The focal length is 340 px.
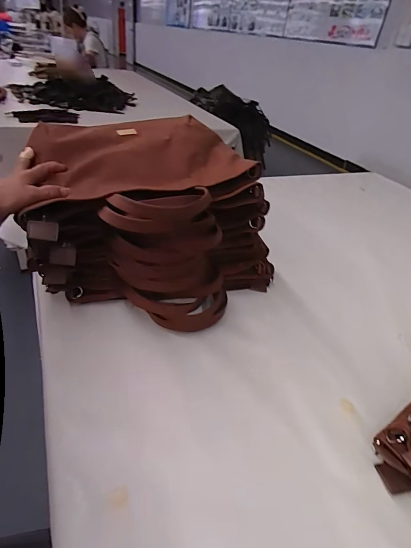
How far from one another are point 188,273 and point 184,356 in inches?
5.06

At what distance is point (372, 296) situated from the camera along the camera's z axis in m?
0.91

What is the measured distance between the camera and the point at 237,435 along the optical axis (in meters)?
0.41

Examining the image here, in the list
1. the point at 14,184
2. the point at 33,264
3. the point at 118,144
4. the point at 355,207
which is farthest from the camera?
the point at 355,207

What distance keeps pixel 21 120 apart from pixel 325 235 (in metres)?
1.23

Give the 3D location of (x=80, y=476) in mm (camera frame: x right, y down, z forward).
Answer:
(-126, 205, 342)

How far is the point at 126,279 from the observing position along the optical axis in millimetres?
467

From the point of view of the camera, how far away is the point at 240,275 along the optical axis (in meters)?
0.59

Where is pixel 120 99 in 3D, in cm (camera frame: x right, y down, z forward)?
(-44.8, -92.2, 179.3)

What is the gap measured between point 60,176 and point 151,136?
16.7cm

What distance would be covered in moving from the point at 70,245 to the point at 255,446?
1.170 feet

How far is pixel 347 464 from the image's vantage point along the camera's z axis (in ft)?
1.27

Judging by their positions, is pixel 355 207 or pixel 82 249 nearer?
pixel 82 249

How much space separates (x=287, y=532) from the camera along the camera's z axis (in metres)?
0.36

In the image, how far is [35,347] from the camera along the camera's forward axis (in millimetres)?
1215

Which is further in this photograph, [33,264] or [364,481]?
[33,264]

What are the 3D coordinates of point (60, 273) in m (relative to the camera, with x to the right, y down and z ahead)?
(-0.210, -0.001, 0.494)

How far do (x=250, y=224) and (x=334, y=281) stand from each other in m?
0.46

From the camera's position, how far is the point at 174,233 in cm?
41.4

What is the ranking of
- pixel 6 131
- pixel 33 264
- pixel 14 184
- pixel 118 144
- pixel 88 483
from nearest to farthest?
pixel 88 483, pixel 14 184, pixel 33 264, pixel 118 144, pixel 6 131

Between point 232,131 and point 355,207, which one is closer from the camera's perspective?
point 355,207

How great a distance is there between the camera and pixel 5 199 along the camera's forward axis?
1.348ft

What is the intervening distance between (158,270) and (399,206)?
87.3cm
